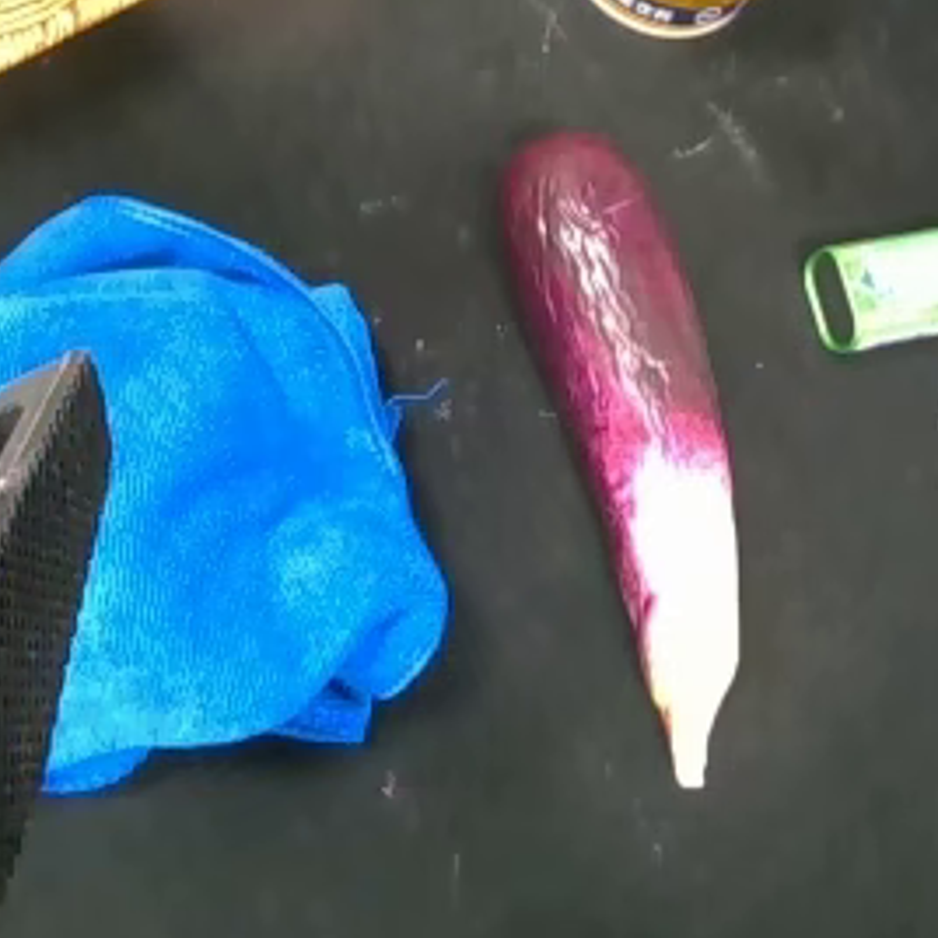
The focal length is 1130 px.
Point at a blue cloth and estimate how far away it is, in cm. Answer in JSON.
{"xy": [264, 607], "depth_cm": 24.0}
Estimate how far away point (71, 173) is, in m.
0.30
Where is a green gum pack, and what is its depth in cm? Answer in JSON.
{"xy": [894, 285], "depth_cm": 33.1}
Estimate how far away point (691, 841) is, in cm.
29.0
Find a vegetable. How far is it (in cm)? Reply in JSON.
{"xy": [614, 327], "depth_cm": 28.7}
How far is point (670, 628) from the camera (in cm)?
28.4
